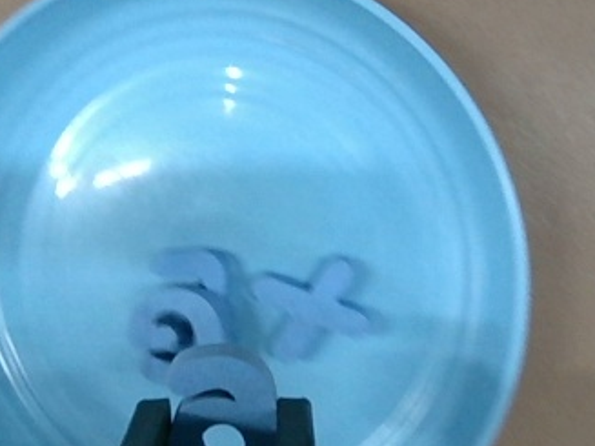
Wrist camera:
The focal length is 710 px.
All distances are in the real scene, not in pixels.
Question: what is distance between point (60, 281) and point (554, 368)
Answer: 16.4 centimetres

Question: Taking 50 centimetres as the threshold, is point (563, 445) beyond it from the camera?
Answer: no

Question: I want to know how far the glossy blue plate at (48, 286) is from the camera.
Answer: 24.4 centimetres

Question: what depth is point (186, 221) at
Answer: 23.5 centimetres

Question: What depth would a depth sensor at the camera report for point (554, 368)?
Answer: 22.3 centimetres

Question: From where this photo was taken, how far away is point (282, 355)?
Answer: 23.2 centimetres

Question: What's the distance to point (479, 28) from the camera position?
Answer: 21.8 centimetres

